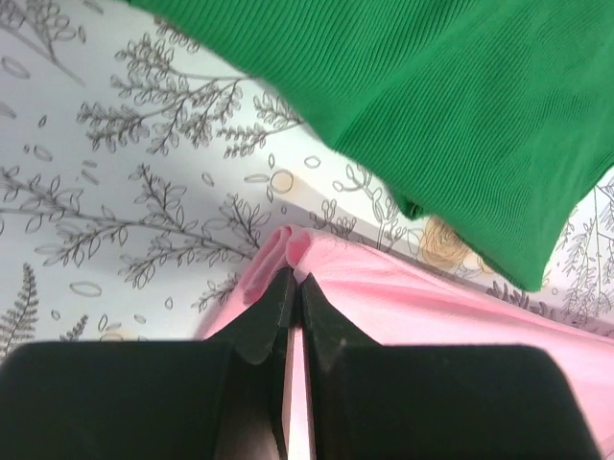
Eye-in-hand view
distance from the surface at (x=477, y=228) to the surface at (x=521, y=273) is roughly 3.5 centimeters
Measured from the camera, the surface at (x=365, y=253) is 16.1 centimeters away.
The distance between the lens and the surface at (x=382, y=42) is 10.9 centimeters.
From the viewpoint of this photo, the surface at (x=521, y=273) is 15.9 centimeters away.
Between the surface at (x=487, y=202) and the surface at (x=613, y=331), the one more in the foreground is the surface at (x=487, y=202).
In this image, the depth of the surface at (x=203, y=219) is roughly 14.0 centimeters.
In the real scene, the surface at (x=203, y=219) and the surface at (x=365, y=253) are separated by 6.8 centimeters, point to point.
